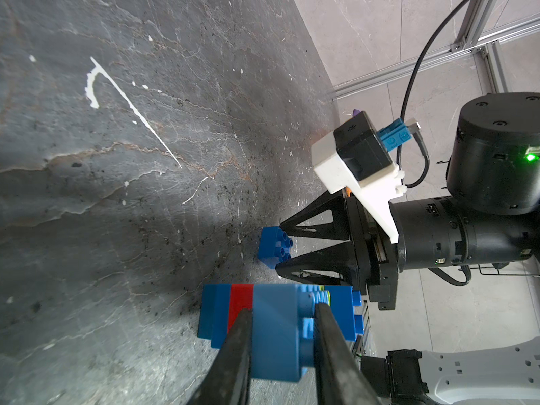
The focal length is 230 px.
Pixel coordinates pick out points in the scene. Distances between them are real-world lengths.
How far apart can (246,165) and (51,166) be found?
15.0cm

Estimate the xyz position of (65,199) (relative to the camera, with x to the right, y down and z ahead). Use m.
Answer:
(-0.089, -0.001, 0.105)

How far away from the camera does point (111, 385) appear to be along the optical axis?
112 mm

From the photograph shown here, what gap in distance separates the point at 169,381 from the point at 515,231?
255 millimetres

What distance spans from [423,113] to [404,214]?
72.0 cm

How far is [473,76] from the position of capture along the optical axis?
2.125 ft

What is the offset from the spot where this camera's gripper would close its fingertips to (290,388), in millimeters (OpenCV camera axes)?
(17, 142, 156)

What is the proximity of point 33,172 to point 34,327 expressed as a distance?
0.06m

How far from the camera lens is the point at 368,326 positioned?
730mm

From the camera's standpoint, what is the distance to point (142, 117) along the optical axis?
13.9 centimetres

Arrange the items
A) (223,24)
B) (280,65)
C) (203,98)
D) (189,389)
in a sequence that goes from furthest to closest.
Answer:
(280,65)
(223,24)
(203,98)
(189,389)

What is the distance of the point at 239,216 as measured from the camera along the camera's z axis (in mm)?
211

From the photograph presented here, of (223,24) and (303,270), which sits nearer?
(303,270)

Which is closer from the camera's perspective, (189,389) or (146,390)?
(146,390)

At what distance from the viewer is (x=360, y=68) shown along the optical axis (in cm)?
74.0

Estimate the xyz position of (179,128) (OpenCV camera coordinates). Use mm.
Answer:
(-63, -50, 163)

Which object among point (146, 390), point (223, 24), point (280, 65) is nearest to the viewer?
point (146, 390)

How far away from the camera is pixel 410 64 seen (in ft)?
2.34

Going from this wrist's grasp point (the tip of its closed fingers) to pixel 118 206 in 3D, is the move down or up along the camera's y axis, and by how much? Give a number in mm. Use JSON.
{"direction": "up", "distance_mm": 45}

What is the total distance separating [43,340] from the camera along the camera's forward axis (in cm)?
9.4

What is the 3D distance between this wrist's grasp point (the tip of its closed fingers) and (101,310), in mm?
85

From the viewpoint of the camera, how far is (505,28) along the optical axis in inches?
23.16

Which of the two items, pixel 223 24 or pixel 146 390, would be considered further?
pixel 223 24

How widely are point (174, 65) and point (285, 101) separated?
8.45 inches

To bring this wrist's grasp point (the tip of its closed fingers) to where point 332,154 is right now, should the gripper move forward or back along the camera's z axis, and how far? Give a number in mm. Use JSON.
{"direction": "forward", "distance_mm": 45}

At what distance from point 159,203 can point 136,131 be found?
0.04 m

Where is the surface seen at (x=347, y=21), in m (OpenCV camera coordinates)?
(0.202, -0.442, 0.562)
